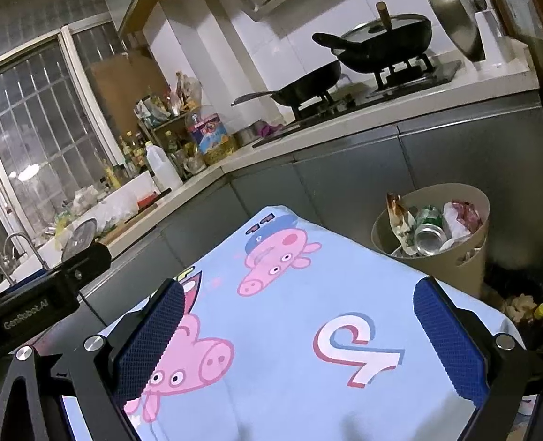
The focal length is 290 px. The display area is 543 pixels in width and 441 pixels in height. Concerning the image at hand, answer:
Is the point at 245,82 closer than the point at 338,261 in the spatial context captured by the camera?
No

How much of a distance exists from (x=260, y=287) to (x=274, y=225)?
0.195m

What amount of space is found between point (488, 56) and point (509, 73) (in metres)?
0.134

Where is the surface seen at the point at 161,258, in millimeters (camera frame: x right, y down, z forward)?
(-404, 141, 1004)

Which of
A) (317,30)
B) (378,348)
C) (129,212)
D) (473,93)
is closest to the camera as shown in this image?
(378,348)

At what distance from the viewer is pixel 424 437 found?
0.164 metres

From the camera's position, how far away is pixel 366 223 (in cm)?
86.2

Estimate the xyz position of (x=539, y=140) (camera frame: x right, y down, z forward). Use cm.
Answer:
(54.9, -15.7, 38.4)

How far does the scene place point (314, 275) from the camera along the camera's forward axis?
1.390 feet

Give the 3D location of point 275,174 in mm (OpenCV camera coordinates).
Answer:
(15, -161, 1002)

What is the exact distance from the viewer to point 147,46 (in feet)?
5.118

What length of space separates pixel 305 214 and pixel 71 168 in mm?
1412

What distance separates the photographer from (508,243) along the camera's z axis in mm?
563

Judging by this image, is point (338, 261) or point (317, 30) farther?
point (317, 30)

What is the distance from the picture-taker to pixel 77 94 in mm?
1387

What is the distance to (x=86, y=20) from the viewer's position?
127.5cm

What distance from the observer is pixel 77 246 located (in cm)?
109.2

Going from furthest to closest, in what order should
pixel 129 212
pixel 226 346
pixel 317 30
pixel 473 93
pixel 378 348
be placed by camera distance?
pixel 129 212 → pixel 317 30 → pixel 473 93 → pixel 226 346 → pixel 378 348

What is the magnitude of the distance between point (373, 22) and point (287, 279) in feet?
2.072

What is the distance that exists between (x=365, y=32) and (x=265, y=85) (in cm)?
89.4

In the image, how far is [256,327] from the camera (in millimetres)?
390

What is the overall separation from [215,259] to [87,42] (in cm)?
185.6

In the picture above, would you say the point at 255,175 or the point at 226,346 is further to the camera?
the point at 255,175
